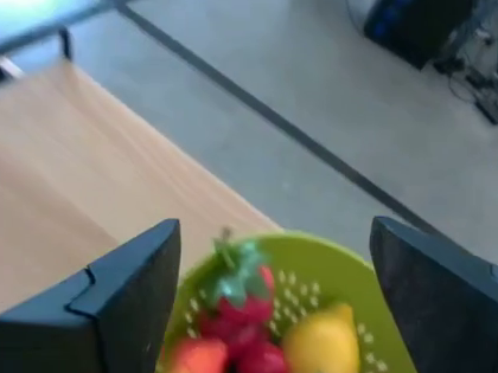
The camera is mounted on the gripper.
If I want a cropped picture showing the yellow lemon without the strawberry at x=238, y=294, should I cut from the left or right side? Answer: left
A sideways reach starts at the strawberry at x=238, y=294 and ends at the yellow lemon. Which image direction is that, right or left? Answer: right
